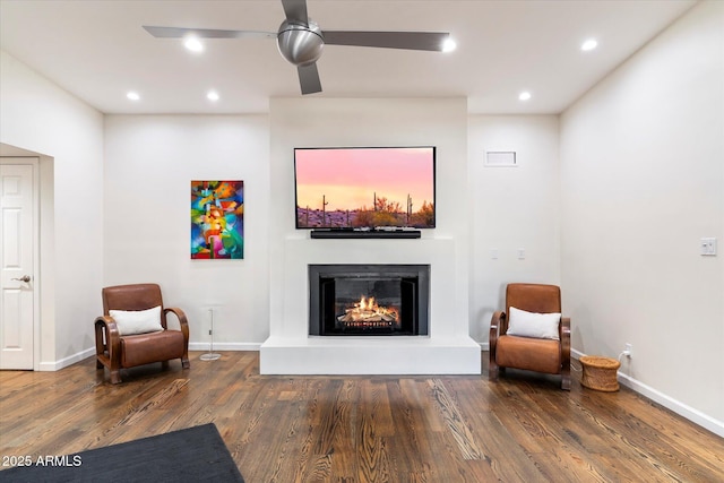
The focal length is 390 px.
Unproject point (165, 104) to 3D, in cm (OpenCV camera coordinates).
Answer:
(-229, -160, 457)

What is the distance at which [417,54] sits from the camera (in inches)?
133

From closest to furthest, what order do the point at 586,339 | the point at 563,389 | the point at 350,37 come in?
the point at 350,37
the point at 563,389
the point at 586,339

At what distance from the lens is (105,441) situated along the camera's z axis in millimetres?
2566

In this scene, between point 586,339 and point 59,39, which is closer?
point 59,39

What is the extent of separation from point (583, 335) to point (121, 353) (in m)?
4.79

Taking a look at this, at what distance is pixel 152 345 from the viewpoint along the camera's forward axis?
12.9 feet

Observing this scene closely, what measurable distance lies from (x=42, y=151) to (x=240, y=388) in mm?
3073

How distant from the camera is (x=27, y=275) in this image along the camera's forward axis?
4.09 metres

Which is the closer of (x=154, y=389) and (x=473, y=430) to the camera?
(x=473, y=430)

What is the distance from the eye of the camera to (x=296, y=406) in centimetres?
313

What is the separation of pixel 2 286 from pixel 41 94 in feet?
6.62

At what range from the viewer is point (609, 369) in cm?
338

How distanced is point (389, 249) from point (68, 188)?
3.57 meters

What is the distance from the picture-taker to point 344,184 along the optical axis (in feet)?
14.1

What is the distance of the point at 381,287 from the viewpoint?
14.5ft

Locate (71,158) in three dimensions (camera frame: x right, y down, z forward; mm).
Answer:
(-3203, -912, 4316)

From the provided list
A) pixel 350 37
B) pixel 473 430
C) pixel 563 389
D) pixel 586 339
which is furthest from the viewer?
pixel 586 339

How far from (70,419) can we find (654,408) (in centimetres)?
444

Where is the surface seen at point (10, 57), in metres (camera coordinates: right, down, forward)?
(-3.12, -1.64, 3.47)

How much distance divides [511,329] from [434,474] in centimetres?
227

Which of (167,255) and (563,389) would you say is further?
(167,255)

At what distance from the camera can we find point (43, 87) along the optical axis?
3.88 metres
